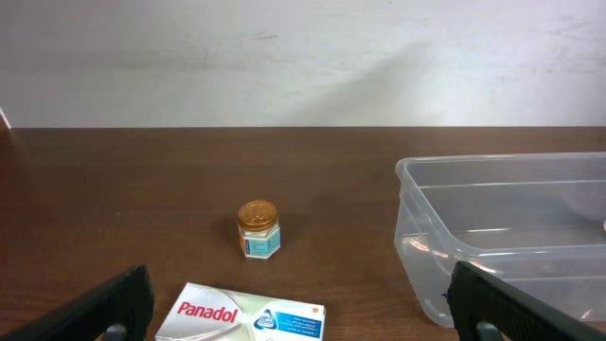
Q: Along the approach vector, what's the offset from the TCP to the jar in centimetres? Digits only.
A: 18.8
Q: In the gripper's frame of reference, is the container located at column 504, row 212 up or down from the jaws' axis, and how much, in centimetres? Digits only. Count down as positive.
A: 12.5
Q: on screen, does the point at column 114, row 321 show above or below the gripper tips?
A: below
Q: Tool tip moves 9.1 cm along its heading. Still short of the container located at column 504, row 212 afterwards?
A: yep
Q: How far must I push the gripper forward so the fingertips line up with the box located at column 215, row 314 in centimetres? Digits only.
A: 9.4
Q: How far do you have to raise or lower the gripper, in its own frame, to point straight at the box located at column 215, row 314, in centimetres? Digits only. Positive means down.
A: 13.2
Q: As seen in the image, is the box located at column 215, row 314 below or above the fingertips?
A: below
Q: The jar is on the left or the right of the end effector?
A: left
